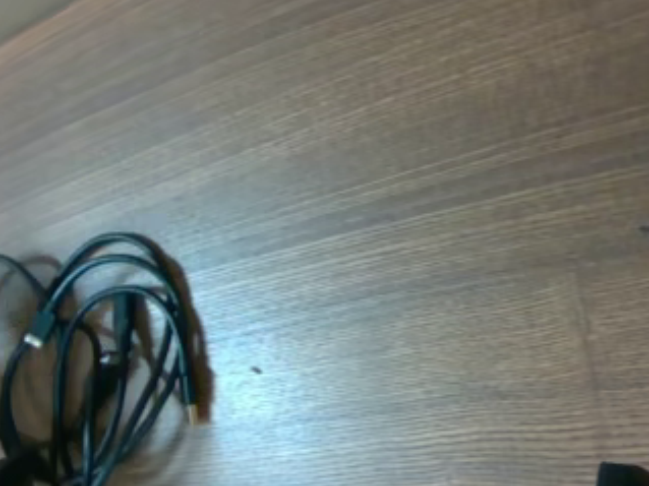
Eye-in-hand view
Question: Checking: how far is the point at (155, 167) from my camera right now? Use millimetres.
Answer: The point at (155, 167) appears at a camera distance of 438 millimetres.

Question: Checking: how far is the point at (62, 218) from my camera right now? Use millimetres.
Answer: The point at (62, 218) appears at a camera distance of 474 millimetres.

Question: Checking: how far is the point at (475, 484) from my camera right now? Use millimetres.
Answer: The point at (475, 484) appears at a camera distance of 319 millimetres.

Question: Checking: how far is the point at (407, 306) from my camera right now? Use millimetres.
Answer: The point at (407, 306) appears at a camera distance of 346 millimetres.

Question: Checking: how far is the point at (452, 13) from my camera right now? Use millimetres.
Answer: The point at (452, 13) appears at a camera distance of 355 millimetres.

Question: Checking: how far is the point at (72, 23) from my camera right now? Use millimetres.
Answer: The point at (72, 23) appears at a camera distance of 494 millimetres.

